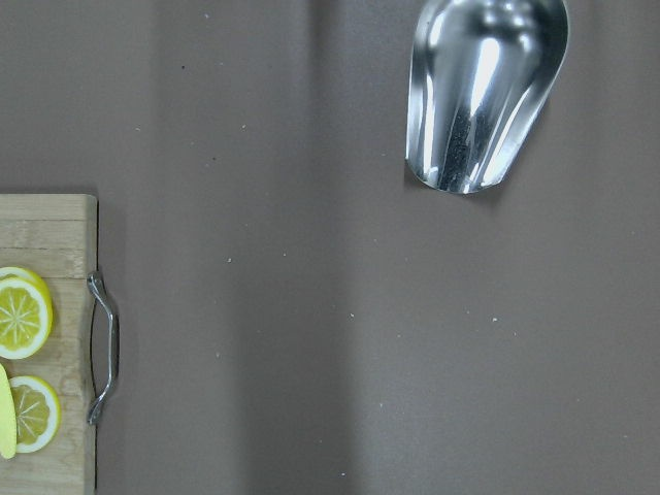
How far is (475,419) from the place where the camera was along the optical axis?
34.8cm

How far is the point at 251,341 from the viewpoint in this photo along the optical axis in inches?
14.41

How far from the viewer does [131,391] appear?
0.38 m

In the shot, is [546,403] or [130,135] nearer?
[546,403]

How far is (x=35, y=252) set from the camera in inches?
14.45

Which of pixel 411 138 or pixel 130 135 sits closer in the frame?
pixel 411 138

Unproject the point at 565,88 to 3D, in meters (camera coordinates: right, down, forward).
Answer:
(0.168, -0.113, 0.342)

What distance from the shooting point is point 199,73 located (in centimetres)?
37.1

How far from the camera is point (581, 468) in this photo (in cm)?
34.1

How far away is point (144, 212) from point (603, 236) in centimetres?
34.3

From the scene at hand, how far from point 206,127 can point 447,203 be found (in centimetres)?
19.3

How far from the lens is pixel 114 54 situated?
378mm

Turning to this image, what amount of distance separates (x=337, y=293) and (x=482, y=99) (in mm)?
171

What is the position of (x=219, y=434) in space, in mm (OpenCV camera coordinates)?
(-87, 146, 369)

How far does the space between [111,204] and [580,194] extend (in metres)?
0.35

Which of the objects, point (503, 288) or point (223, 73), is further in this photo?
point (223, 73)

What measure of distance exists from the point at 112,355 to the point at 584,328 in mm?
353

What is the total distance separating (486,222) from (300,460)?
8.91 inches

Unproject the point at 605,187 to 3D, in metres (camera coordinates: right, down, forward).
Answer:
(0.195, -0.042, 0.339)

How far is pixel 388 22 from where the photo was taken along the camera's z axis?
1.167 feet

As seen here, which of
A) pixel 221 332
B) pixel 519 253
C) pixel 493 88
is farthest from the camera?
pixel 221 332

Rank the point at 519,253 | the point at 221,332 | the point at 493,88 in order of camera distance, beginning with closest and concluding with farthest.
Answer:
the point at 493,88
the point at 519,253
the point at 221,332

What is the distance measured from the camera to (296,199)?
362 mm
